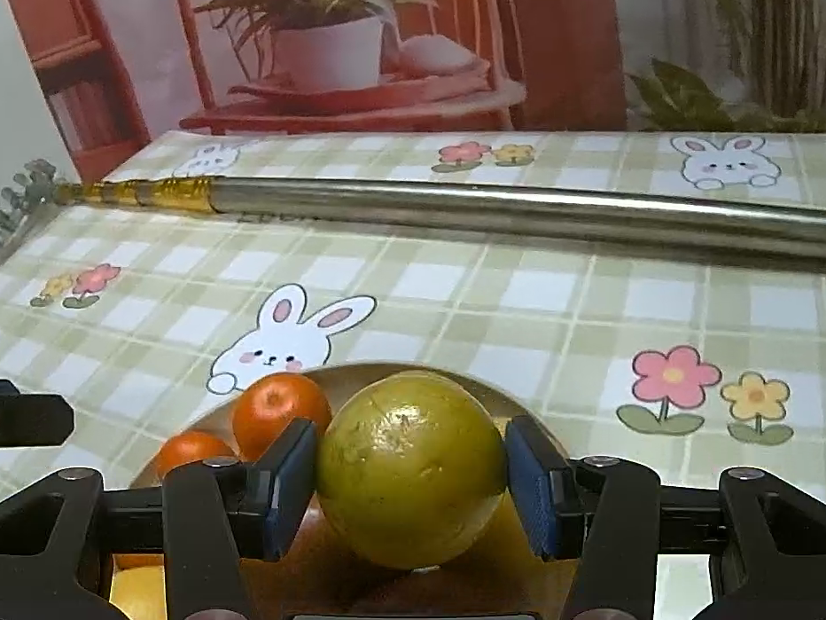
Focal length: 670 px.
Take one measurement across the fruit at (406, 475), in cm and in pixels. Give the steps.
Real span ≈ 3.9 cm
Opposite edges: (341, 533), (483, 408)
Span in the image = √((483 − 341)² + (533 − 408)²) = 189 px
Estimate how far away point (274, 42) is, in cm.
77.1
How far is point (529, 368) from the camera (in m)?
0.32
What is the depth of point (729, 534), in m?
0.08
